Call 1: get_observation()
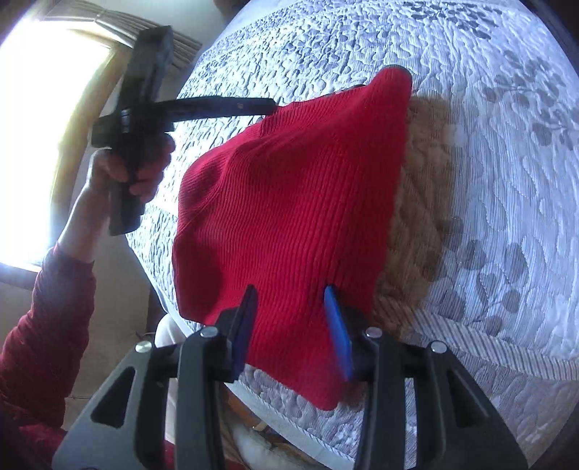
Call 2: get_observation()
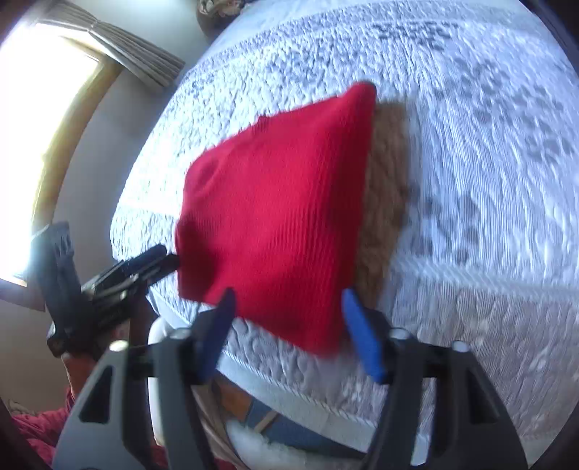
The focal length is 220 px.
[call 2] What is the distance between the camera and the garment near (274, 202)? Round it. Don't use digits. eight inches
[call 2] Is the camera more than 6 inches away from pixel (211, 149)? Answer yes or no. yes
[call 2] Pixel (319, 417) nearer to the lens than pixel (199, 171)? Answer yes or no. yes
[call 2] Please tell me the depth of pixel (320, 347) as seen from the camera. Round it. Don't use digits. seven inches
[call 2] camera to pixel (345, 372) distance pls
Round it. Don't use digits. seven inches
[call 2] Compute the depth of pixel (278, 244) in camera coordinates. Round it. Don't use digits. eight inches
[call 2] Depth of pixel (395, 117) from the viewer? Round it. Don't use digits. eight inches
